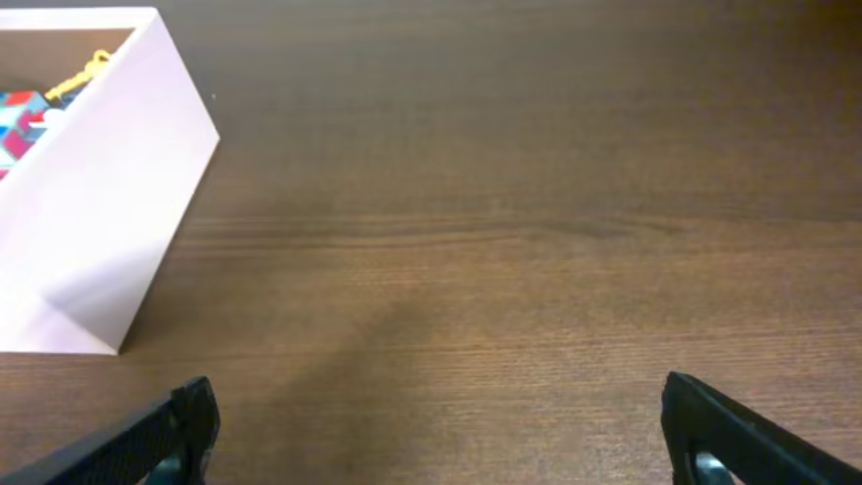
(1) how far ahead of the gripper tips is the colourful puzzle cube along its axis
Solution: 22.7 centimeters.
(2) How far should you strafe to line up with the colourful puzzle cube?
Solution: Left 27.1 centimeters.
(3) Given the wrist camera frame, should the end effector be moved up or down to point directly at the colourful puzzle cube?
Solution: Up.
